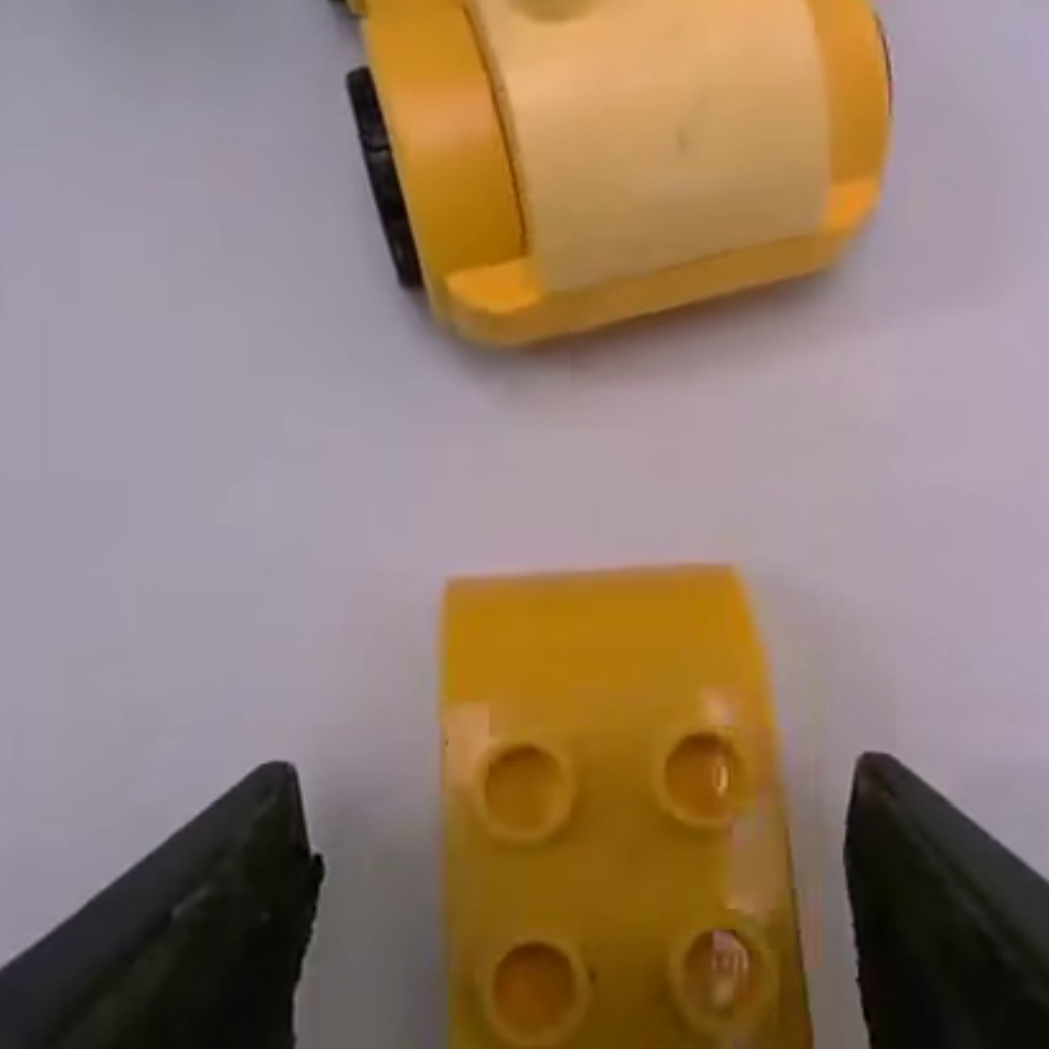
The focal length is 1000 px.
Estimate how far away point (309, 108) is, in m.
0.14
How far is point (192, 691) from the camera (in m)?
0.11
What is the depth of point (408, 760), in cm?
11.1
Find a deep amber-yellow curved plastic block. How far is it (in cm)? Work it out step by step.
Position in the image: (614, 844)
Edges: (443, 818), (784, 806)
Apparent size = √((784 - 443)² + (818 - 806)²) = 341 px
Real size ≈ 2.9 cm
Distance = focal length × real size / apparent size = 1000 × 2.9 / 341 = 8.5 cm
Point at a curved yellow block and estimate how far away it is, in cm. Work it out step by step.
Position in the image: (614, 665)
Edges: (443, 819), (784, 806)
Apparent size = √((784 - 443)² + (819 - 806)²) = 341 px
Real size ≈ 2.9 cm
Distance = focal length × real size / apparent size = 1000 × 2.9 / 341 = 8.5 cm
